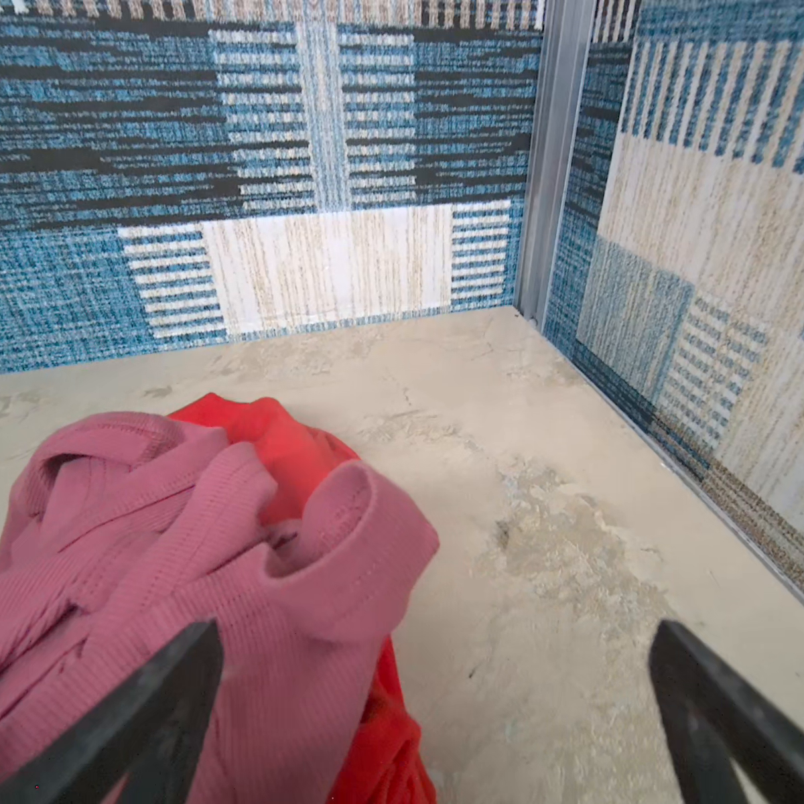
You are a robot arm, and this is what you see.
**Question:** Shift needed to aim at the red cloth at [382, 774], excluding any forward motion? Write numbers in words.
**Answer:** Left thirteen millimetres and down forty-six millimetres

